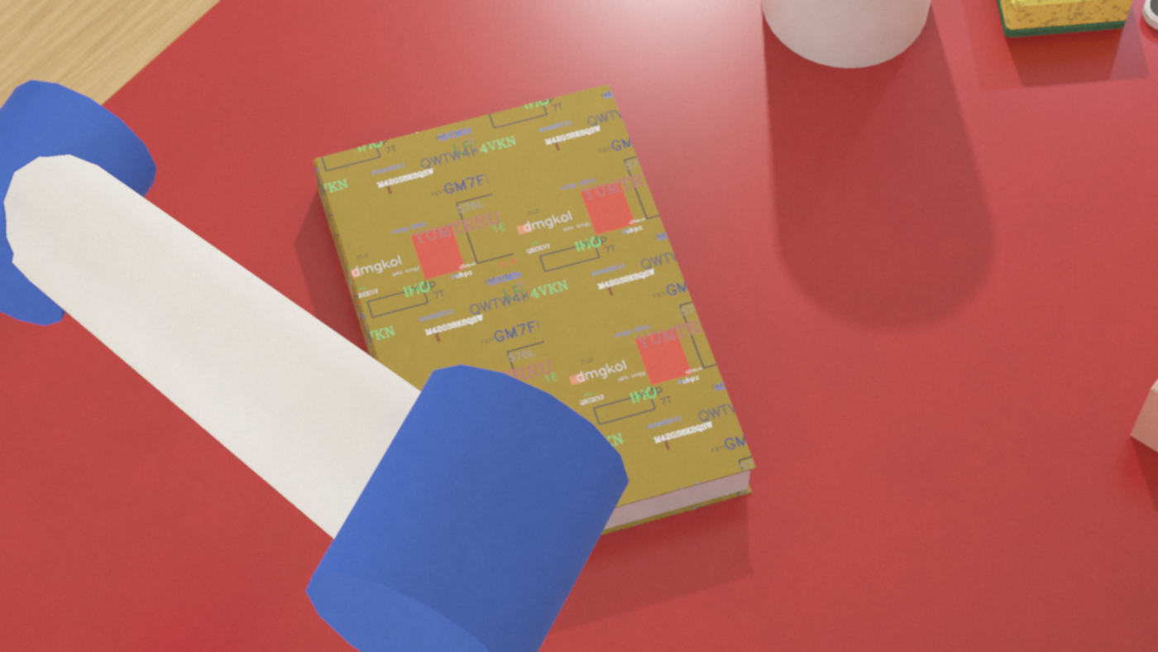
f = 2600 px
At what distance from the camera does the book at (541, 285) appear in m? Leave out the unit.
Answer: 1.185
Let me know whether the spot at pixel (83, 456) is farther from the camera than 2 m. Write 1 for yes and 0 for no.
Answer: 0
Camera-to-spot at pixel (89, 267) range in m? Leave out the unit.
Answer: 0.853
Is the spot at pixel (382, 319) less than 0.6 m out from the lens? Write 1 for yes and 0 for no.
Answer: 0
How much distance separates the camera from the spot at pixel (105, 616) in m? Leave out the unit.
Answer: 1.132
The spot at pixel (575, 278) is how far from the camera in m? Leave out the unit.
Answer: 1.187
